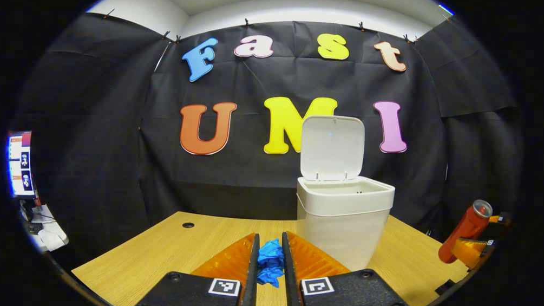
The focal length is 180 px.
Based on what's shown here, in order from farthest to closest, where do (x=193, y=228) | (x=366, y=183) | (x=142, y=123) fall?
(x=142, y=123) > (x=193, y=228) > (x=366, y=183)

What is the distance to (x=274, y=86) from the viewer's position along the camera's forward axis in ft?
2.49

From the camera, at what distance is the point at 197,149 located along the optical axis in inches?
28.90

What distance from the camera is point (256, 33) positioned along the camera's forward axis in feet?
2.54

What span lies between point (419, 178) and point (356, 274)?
900mm

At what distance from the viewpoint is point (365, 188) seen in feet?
1.23

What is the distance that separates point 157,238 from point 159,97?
0.74m

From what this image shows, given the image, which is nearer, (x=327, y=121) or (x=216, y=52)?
(x=327, y=121)

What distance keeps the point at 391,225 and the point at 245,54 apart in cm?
114.0

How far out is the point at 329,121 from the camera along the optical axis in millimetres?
402

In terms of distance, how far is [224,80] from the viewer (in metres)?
0.76

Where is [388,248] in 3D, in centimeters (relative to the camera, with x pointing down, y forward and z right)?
(32.8, 36.4, 36.2)

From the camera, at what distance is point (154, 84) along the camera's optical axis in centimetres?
71.1

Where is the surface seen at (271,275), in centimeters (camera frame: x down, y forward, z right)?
(10.4, 9.9, -0.1)

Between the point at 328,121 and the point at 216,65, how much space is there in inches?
27.48

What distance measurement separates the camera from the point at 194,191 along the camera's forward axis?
723 millimetres

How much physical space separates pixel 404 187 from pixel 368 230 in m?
0.62

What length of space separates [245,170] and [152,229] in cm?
49.1

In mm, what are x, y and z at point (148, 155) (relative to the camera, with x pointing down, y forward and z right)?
(1, 708, -617)

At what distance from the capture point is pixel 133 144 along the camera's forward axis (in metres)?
0.66

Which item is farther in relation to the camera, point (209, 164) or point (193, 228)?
point (209, 164)

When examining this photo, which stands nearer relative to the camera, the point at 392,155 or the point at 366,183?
the point at 366,183

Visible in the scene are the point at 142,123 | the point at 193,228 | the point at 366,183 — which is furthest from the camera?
the point at 142,123
